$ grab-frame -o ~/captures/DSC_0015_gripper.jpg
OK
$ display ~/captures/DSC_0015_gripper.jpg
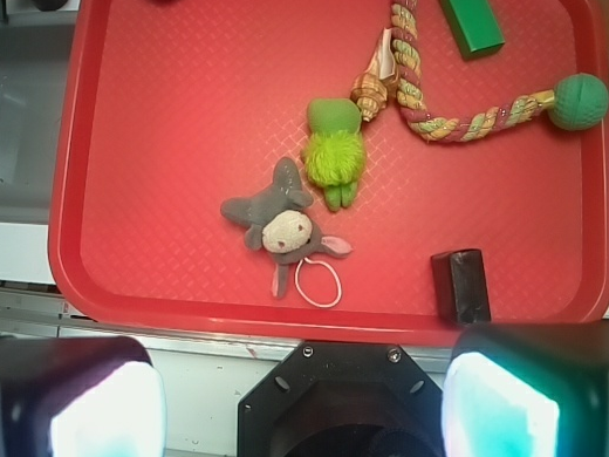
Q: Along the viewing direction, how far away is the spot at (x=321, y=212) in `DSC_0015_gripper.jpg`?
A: Looks like 11.3 inches.
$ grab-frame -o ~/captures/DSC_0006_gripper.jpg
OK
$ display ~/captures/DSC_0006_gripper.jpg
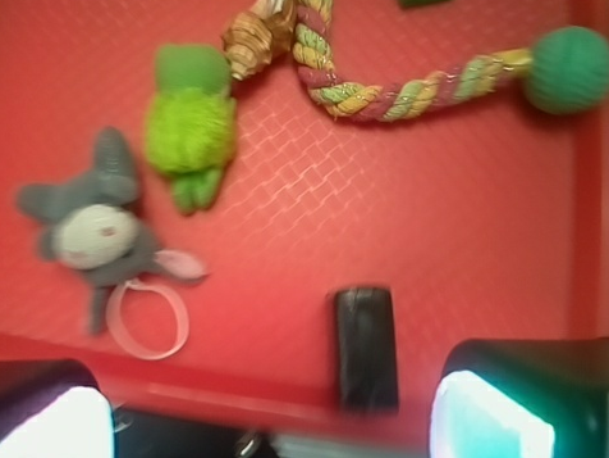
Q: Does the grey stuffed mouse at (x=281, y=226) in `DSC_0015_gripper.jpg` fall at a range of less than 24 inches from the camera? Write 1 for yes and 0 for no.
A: 1
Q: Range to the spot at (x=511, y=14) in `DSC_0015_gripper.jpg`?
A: The depth is 12.0 inches.
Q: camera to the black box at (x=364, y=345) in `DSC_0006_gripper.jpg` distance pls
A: Estimated at 6.1 inches.
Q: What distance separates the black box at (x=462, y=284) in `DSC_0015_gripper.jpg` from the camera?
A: 9.4 inches from the camera.
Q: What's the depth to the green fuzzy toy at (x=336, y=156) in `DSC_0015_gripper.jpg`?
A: About 10.3 inches from the camera.
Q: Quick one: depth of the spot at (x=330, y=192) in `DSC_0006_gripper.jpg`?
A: Maybe 8.2 inches.
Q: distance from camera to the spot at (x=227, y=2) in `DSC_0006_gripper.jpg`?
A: That's 8.9 inches.
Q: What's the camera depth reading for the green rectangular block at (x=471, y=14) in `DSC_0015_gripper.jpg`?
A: Depth: 11.5 inches.
